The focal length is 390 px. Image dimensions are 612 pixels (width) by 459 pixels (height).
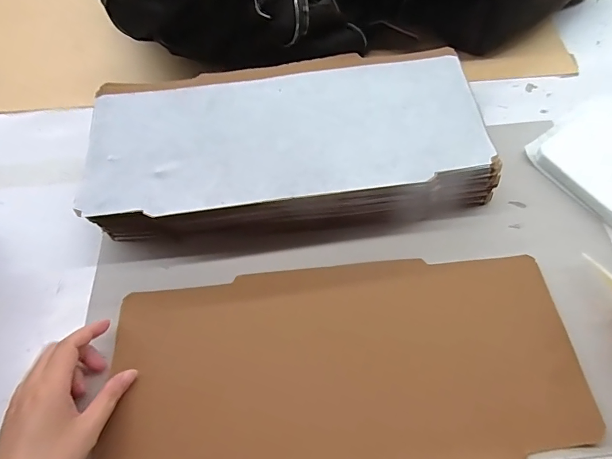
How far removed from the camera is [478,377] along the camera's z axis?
35.3 cm

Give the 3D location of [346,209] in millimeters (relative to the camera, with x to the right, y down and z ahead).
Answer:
(44, -21, 410)

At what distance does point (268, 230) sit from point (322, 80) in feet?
0.620

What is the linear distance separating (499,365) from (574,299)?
4.02 inches

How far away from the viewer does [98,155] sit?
0.431m

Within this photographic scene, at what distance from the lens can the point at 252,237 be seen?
0.432 metres

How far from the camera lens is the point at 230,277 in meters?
0.413

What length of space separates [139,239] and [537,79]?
545 millimetres

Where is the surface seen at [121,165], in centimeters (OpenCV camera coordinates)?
(-19.6, -7.0, 42.9)

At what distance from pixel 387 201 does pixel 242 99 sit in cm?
21.0

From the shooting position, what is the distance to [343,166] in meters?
0.402

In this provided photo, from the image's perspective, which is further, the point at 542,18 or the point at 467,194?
the point at 542,18

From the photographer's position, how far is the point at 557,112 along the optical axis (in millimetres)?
483

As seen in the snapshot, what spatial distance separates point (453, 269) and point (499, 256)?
5.2 centimetres

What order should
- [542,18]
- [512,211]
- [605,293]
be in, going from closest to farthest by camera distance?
[605,293]
[512,211]
[542,18]

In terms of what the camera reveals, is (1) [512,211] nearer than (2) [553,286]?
No

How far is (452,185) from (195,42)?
397 millimetres

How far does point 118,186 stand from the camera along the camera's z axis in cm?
41.8

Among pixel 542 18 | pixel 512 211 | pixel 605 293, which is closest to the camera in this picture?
pixel 605 293

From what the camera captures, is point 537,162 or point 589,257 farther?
point 537,162

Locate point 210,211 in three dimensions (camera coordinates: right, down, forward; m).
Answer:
(-0.093, -0.019, 0.390)

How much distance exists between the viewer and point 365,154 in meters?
0.406

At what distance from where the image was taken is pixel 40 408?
30.3 centimetres
